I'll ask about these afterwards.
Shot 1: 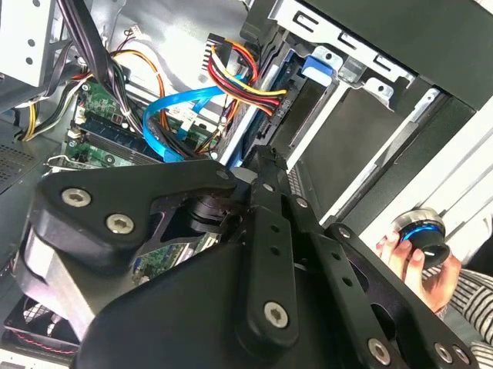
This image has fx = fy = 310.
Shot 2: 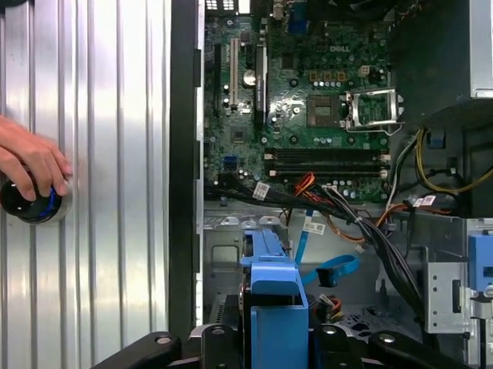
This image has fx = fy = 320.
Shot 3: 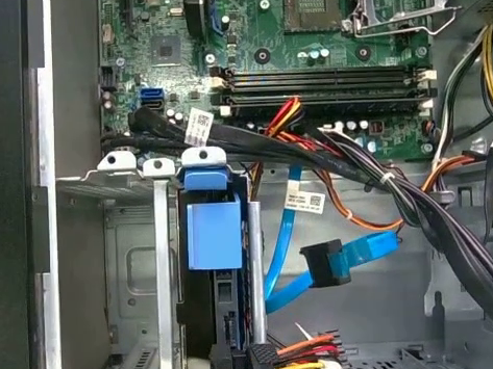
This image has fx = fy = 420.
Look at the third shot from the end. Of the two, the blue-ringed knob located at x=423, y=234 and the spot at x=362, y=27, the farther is the blue-ringed knob located at x=423, y=234.
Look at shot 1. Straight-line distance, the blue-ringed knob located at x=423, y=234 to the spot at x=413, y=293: 0.345 m.
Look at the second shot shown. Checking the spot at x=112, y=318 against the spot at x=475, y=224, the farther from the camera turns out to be the spot at x=112, y=318.
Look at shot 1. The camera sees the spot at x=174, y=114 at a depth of 0.282 m.
